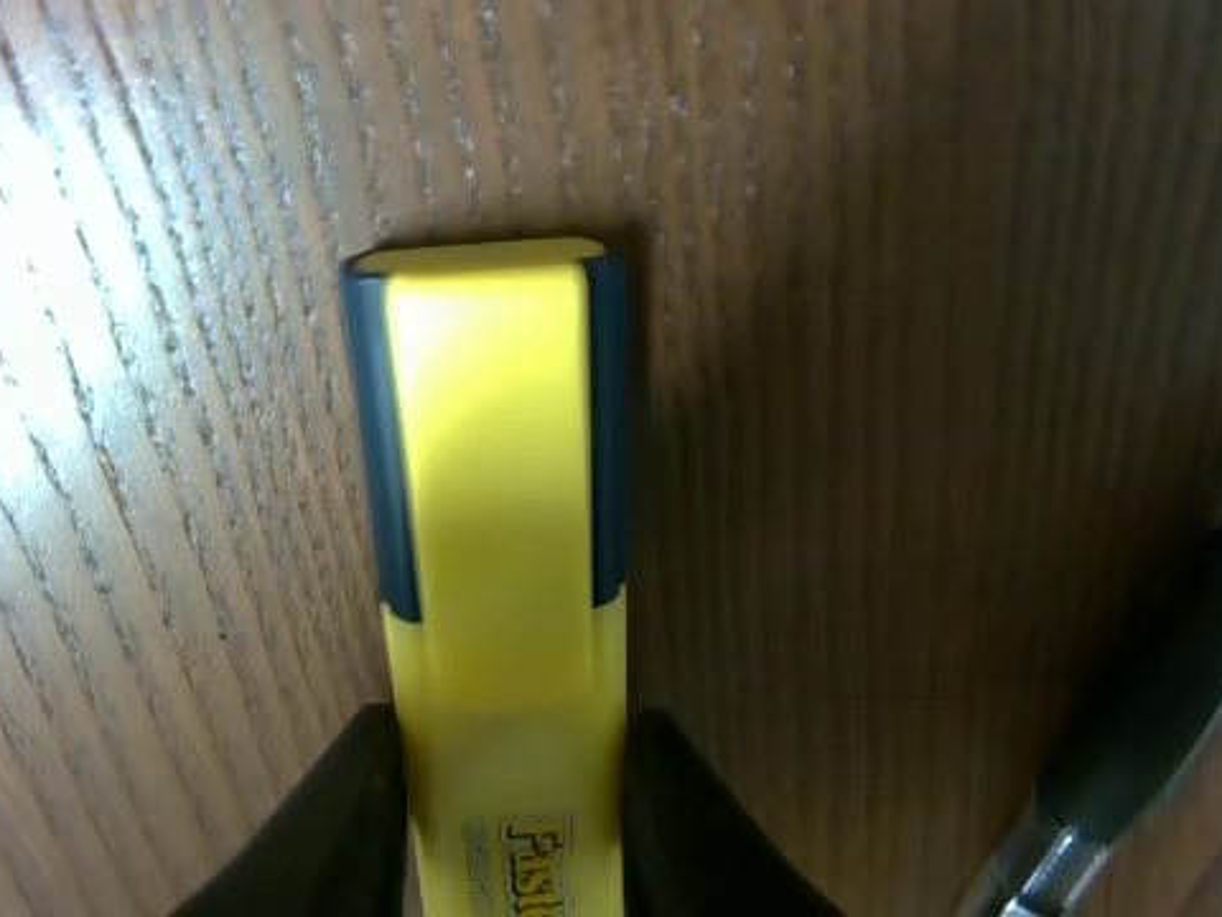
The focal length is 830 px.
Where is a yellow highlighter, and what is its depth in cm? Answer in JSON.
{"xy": [487, 322], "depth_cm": 6.8}
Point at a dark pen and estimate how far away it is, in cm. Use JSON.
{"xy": [1149, 714], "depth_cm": 9.9}
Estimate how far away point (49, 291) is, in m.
0.08
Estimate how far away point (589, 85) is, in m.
0.07
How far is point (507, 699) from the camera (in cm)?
8.0
